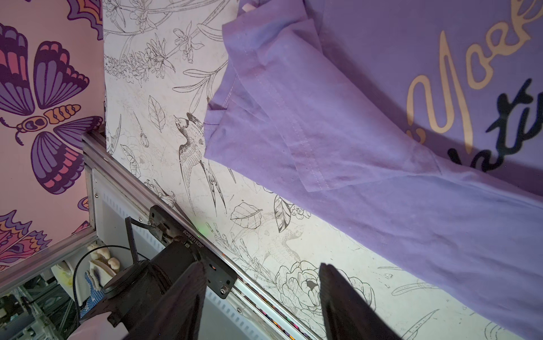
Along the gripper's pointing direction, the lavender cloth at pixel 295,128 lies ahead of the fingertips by 13 centimetres.
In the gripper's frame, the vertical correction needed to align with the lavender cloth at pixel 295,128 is 3 centimetres up.
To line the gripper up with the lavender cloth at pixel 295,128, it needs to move 3 centimetres right.
